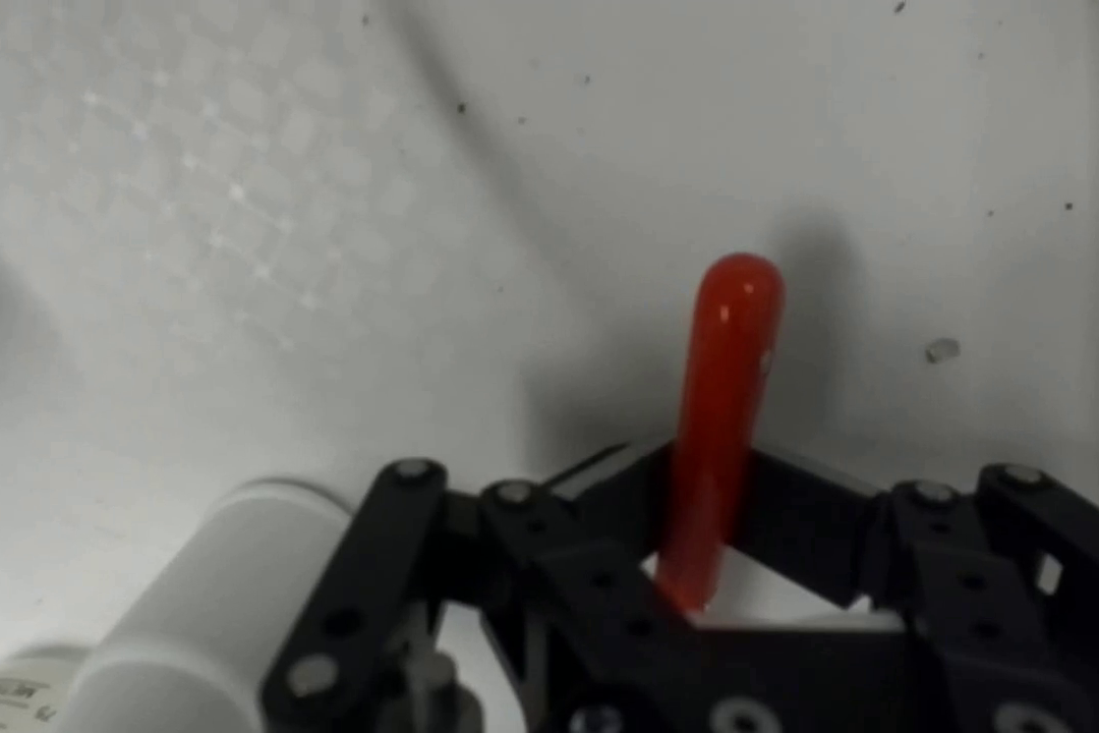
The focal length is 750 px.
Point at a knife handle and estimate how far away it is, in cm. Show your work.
Location: (731, 355)
Edge pixels: (678, 425), (751, 440)
Apparent span = √((751 − 678)² + (440 − 425)²) = 75 px
True span ≈ 1.4 cm
Distance = focal length × true span ÷ apparent span = 750 × 1.4 ÷ 75 = 14.0 cm
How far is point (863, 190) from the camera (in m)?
0.142
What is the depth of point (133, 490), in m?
0.183
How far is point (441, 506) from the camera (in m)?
0.122
